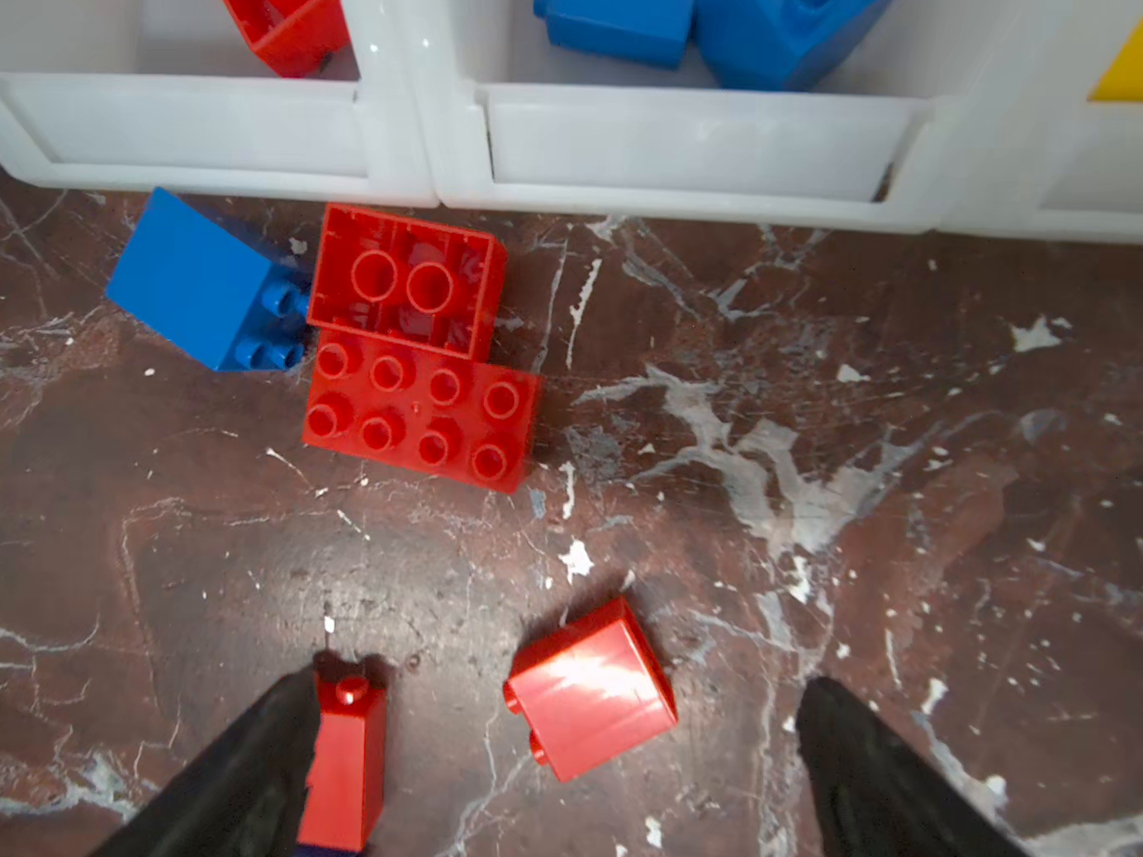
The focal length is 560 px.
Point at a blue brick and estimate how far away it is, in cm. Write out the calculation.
Location: (204, 284)
Opposite edges: (188, 353), (247, 233)
Size in the image = √((247 − 188)² + (353 − 233)²) = 134 px
Real size ≈ 3.4 cm
Depth = focal length × real size ÷ size in the image = 560 × 3.4 ÷ 134 = 14.2 cm
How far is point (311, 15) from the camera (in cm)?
15.1
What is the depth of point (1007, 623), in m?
0.159
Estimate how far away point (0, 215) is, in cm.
18.9
